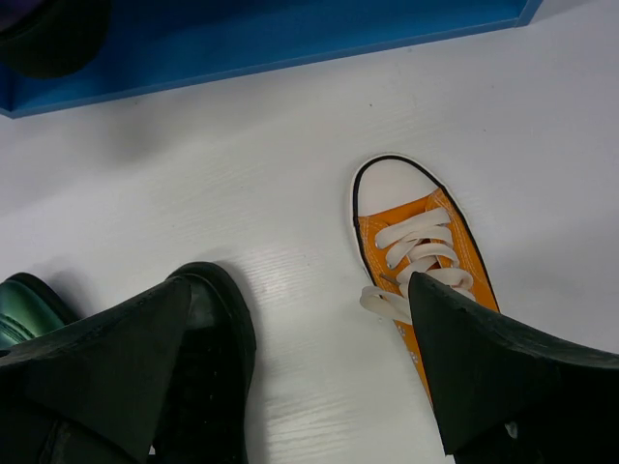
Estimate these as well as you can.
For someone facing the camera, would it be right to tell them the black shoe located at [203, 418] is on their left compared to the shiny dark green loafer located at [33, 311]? yes
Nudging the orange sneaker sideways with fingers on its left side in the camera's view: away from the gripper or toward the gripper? away from the gripper
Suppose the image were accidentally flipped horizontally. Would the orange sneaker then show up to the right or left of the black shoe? left
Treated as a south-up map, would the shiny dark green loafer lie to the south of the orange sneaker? no
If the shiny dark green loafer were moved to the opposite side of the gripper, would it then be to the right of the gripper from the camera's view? yes
